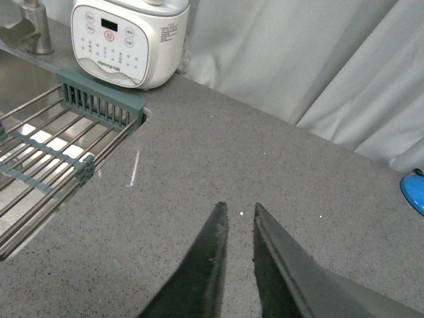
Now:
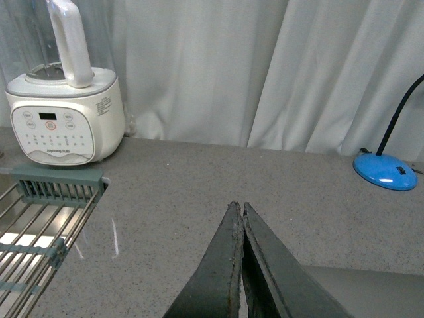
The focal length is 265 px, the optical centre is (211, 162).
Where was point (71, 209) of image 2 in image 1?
[104, 129]
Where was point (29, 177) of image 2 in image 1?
[73, 83]
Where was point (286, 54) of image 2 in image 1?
[385, 38]
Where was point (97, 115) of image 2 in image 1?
[159, 41]
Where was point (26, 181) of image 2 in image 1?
[69, 87]
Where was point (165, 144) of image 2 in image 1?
[214, 94]
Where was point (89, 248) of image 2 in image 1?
[117, 175]
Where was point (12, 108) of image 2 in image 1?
[76, 4]
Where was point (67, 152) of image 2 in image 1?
[118, 70]
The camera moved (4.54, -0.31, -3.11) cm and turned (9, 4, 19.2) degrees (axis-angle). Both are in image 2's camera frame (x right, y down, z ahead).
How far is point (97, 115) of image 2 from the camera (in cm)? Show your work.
In image 1: (159, 41)
Lens distortion: small
With the camera's turn undone = (159, 41) rotated by (-9, -4, -19.2) degrees = (114, 111)
Parallax in x = 114 - 97 = 17 px
Pixels from centre = 114 - 211 = -97 px
Depth = (focal length × move right - pixels from centre × move ahead) / parallax = (265 × 4.54 - (-97) × (-3.11)) / 17 = (1203.1 - 301.67) / 17 = 901.43 / 17 = 53.0 cm
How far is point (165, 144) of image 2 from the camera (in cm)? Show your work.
In image 1: (214, 94)
Lens distortion: small
With the camera's turn undone = (214, 94) rotated by (-9, -4, -19.2) degrees = (181, 142)
Parallax in x = 181 - 165 = 16 px
Pixels from centre = 181 - 211 = -30 px
Depth = (focal length × move right - pixels from centre × move ahead) / parallax = (265 × 4.54 - (-30) × (-3.11)) / 16 = (1203.1 - 93.3) / 16 = 1109.8 / 16 = 69.4 cm
